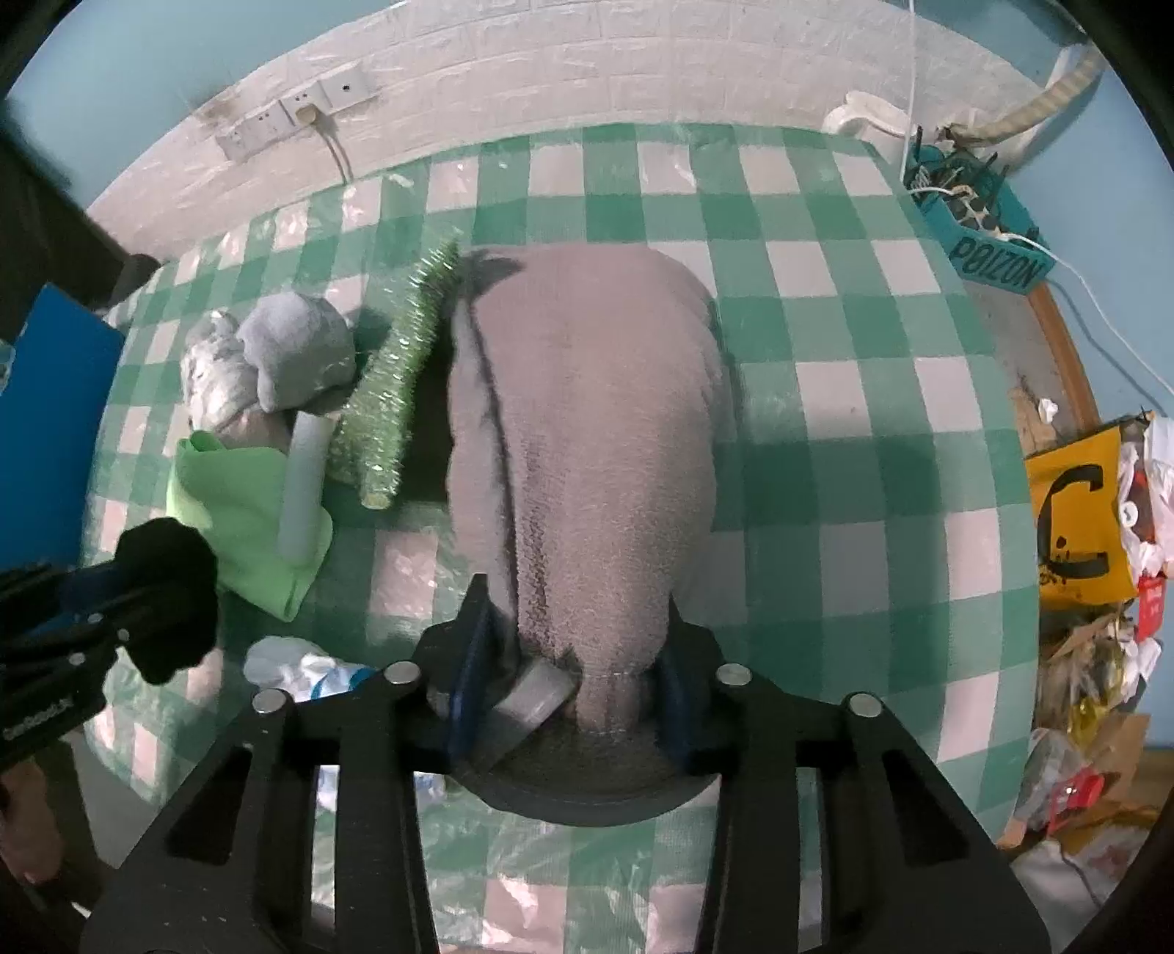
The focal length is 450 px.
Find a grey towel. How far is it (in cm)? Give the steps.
Pixel: (593, 349)
Endpoints: (448, 481), (713, 493)
Apparent span = √((713 - 448)² + (493 - 481)²) = 265 px
Real span ≈ 7.0 cm
Distance from the camera = focal length × real span / apparent span = 450 × 7.0 / 265 = 11.9 cm
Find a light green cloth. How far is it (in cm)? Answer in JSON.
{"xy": [221, 492], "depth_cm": 16.1}
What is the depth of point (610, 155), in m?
0.205
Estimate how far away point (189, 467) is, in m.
0.152
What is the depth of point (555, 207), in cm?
20.9
